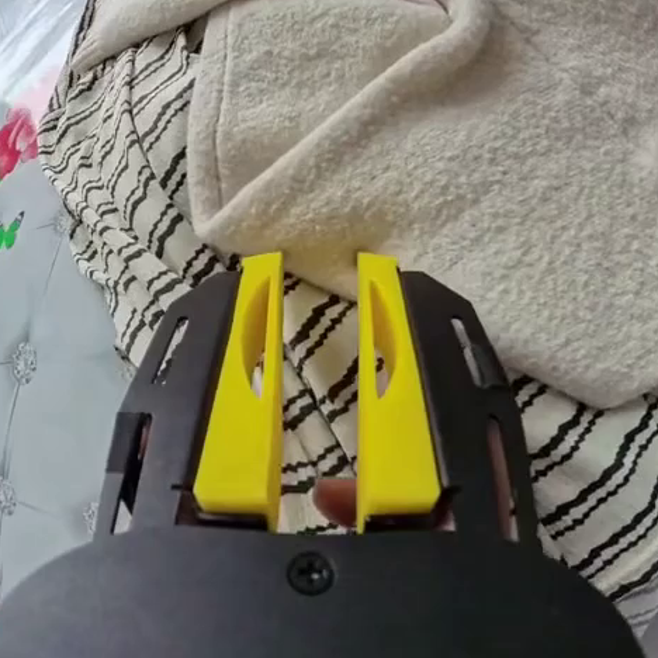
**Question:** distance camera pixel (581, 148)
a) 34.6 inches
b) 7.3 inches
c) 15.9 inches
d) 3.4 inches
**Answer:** b) 7.3 inches

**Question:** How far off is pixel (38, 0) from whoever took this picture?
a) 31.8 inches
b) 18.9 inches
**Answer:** b) 18.9 inches

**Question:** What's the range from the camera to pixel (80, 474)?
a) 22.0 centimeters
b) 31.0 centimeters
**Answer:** b) 31.0 centimeters

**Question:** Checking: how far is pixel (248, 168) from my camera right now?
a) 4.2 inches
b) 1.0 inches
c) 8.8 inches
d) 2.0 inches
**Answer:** c) 8.8 inches

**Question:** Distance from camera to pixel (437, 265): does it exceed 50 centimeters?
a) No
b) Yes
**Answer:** a) No

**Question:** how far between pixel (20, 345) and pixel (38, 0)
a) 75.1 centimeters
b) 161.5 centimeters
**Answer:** a) 75.1 centimeters

